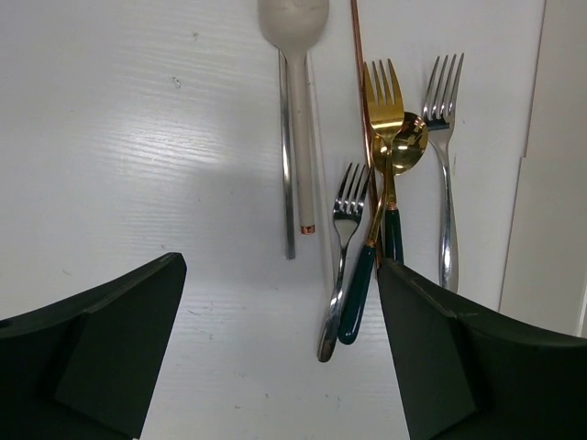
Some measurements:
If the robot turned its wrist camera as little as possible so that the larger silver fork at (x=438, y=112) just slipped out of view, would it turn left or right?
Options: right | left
left
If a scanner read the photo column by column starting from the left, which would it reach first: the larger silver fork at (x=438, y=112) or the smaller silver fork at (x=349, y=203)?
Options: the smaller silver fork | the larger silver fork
the smaller silver fork
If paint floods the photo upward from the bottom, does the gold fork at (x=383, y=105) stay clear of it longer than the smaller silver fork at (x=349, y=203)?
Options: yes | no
yes
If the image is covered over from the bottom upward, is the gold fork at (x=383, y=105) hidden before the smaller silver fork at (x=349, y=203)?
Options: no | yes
no
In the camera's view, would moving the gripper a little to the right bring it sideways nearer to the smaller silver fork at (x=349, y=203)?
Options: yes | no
yes
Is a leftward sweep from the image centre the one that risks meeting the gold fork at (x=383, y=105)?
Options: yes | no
no
